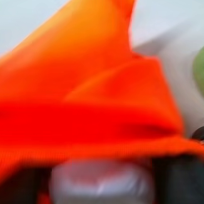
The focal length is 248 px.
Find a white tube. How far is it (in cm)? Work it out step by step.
Location: (101, 191)
Endpoints: (49, 194), (154, 194)
Apparent size = 154 - 49 = 105 px
Real size ≈ 3.2 cm
Distance = focal length * real size / apparent size = 248 * 3.2 / 105 = 7.6 cm
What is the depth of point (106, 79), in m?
0.093
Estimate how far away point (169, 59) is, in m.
0.189
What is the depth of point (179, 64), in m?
0.183
